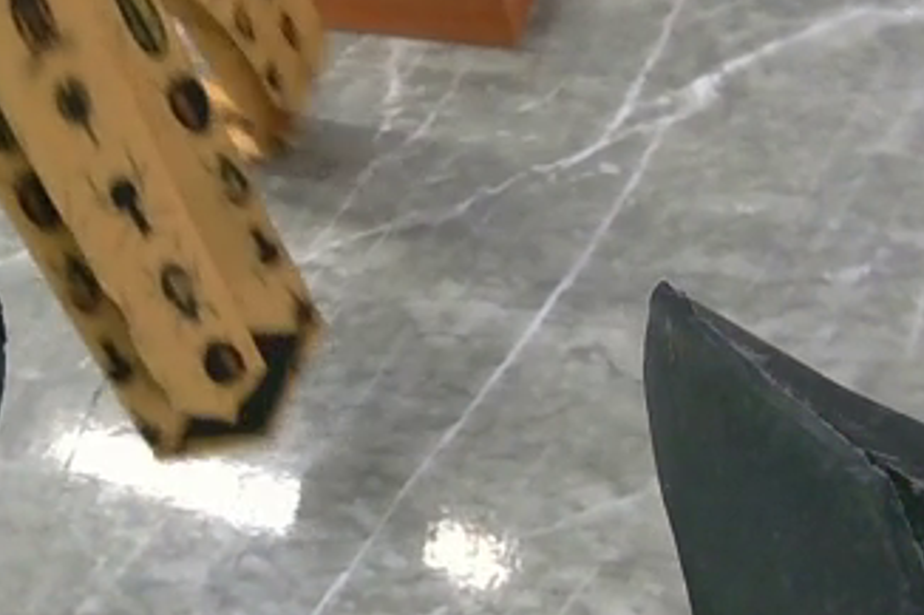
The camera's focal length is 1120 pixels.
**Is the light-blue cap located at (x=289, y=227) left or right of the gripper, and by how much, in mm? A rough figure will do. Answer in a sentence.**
I don't see a light-blue cap.

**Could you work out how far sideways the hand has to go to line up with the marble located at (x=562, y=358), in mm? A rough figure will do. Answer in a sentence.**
I need to move sideways to line up with the marble located at (x=562, y=358), and the move is 87 mm right.

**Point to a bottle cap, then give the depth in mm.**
I can't see the bottle cap here.

